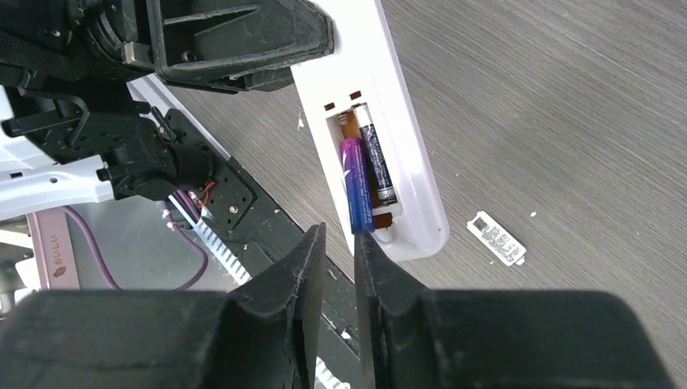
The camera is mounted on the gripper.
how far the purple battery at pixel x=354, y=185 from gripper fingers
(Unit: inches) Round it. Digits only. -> 1
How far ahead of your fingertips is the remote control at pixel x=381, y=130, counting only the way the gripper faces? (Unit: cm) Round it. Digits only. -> 4
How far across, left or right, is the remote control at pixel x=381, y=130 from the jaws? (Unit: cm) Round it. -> 2 right
